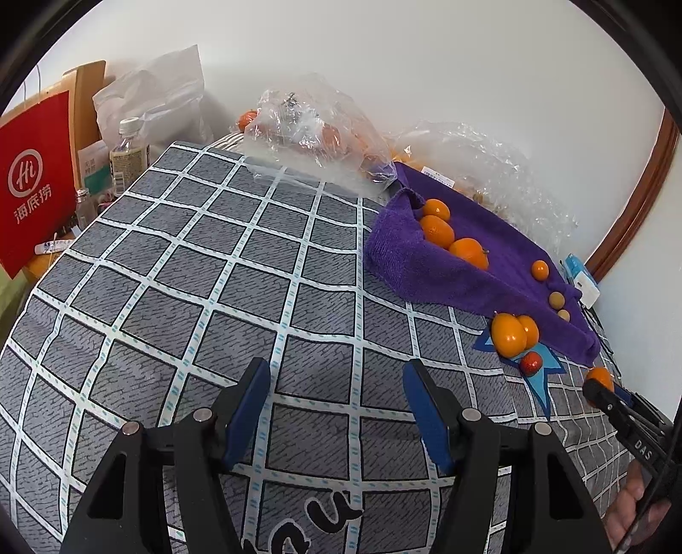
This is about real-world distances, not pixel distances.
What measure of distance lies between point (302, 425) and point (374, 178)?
0.25 meters

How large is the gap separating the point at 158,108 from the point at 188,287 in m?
0.36

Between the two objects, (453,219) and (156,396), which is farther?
(453,219)

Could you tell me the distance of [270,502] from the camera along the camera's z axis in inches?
2.98

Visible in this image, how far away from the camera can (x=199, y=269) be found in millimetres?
139

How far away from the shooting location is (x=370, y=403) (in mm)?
122

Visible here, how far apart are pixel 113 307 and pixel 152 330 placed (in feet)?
0.10

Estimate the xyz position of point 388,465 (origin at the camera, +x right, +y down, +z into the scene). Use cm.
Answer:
(2.4, 7.8, 10.2)

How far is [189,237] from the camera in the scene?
15.1 cm

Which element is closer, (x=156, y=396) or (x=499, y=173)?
(x=156, y=396)

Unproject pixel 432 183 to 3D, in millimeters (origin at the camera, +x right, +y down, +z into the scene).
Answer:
(132, -155, 321)

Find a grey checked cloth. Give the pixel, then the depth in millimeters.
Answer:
(178,273), 131 millimeters

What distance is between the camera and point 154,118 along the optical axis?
0.829 ft

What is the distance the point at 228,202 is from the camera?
0.19m

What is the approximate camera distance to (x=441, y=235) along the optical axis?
0.22 meters

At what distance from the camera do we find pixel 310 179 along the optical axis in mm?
239

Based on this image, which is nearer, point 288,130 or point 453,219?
point 288,130

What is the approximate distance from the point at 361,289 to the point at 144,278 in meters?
0.14
